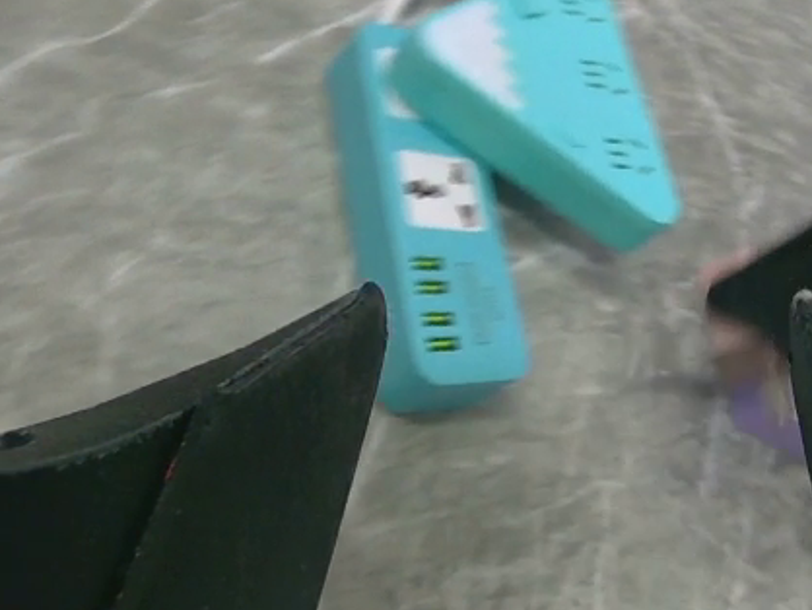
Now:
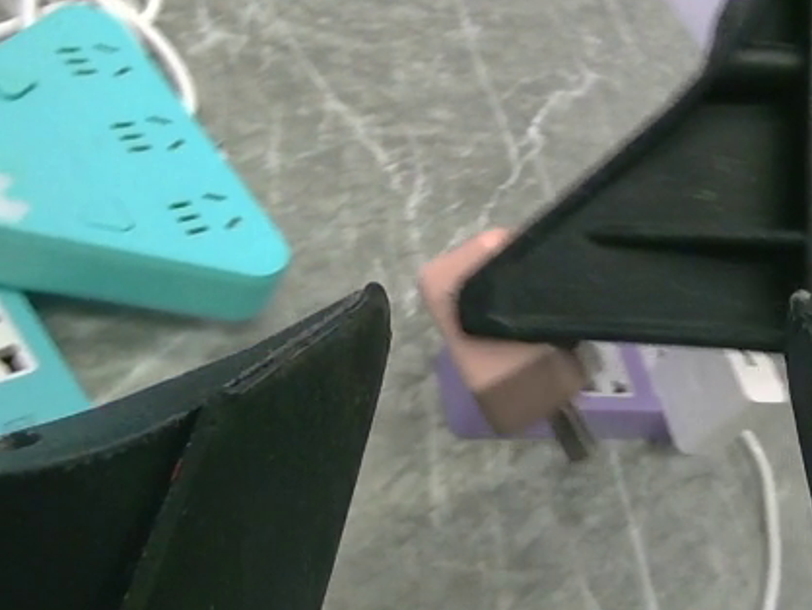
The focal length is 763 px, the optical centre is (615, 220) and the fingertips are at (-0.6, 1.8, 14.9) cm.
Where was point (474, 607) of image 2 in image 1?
[714, 580]
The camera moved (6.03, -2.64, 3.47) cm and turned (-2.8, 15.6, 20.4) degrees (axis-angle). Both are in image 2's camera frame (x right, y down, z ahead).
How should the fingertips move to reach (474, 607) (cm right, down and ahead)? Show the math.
In image 1: (714, 580)
Lens distortion: small
With the camera's turn undone = (714, 580) rotated by (2.8, -15.6, -20.4) degrees = (618, 511)
Parallax in x = 618 - 474 = 144 px
Pixels from centre = 618 - 615 = 3 px
Depth = (focal length × move right - pixels from centre × move ahead) / parallax = (763 × 6.03 - 3 × 3.47) / 144 = (4600.89 - 10.41) / 144 = 4590.48 / 144 = 31.9 cm
Right of the camera = (x - centre x) × depth / focal length = (474 - 615) × 31.9 / 763 = -5.9 cm
Down from the camera = (y - centre y) × depth / focal length = (607 - 220) × 31.9 / 763 = 16.2 cm
From the fingertips = (right, down, depth) - fingertips = (-5.9, 16.2, 31.9) - (-0.6, 1.8, 14.9) = (-5.3, 14.4, 17.0) cm
Is that point where the fingertips would close? no
